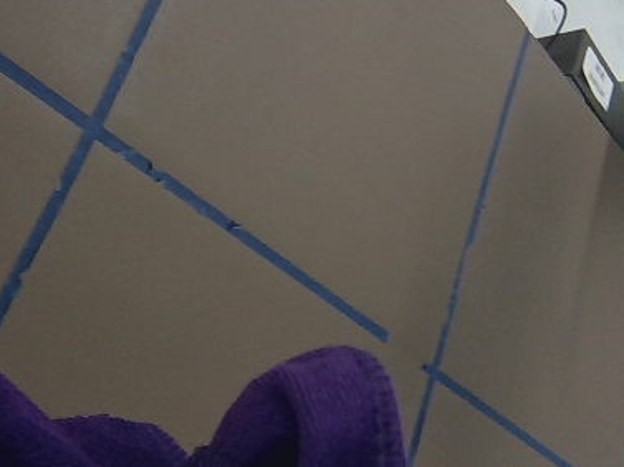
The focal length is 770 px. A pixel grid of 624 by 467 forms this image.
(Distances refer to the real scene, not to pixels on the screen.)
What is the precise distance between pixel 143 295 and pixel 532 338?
0.49 meters

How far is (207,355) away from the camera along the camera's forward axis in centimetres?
53.9

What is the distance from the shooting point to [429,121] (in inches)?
28.74

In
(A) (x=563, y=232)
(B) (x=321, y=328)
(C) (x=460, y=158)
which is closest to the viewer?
(B) (x=321, y=328)

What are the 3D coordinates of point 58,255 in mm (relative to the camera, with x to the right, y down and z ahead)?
(-154, 14, 458)

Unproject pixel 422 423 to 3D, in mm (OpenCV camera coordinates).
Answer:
(97, 167, 710)

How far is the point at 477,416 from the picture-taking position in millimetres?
771

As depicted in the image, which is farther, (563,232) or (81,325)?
(563,232)

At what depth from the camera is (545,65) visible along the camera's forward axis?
2.917 ft

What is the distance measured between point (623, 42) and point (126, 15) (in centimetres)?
100.9

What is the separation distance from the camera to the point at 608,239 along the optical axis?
98.2 cm

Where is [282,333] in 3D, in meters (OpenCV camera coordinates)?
(-0.023, 0.076, 0.590)

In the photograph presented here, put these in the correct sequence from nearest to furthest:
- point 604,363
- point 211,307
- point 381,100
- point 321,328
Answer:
point 211,307
point 321,328
point 381,100
point 604,363

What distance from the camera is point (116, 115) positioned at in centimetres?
48.8

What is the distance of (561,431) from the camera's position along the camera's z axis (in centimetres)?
88.2

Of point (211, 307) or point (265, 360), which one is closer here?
point (211, 307)

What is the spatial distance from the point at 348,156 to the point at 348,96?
51 mm

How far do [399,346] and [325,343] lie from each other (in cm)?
9.4

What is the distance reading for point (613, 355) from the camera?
97.9cm

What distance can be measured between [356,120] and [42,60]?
11.32 inches

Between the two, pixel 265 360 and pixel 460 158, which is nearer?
pixel 265 360

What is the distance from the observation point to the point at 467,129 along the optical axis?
774 millimetres

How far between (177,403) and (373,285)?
21.5 centimetres
